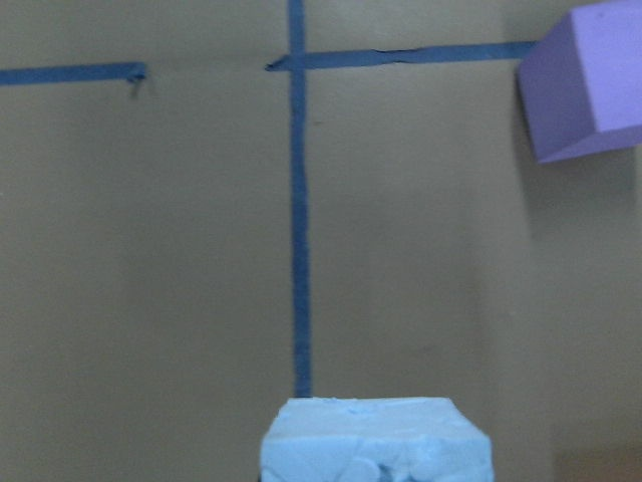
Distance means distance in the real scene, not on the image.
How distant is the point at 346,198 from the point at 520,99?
11.6 cm

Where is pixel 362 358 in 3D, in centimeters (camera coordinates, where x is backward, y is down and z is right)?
(-26.0, 6.7, 2.3)

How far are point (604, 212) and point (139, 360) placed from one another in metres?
0.277

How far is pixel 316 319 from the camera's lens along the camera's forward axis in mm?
261

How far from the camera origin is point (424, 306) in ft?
0.859

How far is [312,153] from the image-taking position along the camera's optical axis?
0.879ft

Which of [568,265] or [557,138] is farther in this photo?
[568,265]

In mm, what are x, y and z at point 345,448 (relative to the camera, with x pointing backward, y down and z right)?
(-96, 43, 5)

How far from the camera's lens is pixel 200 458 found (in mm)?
256

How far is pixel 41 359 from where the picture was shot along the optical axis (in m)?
0.260

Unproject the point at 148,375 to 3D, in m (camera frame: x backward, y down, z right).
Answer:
(-0.259, 0.076, -0.097)

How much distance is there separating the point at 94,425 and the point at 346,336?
0.148m

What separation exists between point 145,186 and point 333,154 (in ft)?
0.359

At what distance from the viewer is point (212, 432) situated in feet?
0.844

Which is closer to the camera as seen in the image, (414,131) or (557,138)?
(557,138)

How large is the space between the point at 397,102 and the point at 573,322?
0.160 meters

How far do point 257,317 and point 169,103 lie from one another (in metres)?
0.134

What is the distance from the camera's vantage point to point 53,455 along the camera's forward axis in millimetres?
256

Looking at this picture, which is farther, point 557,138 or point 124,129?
point 124,129

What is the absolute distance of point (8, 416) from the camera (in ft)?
0.845

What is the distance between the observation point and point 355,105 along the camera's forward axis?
0.885 feet
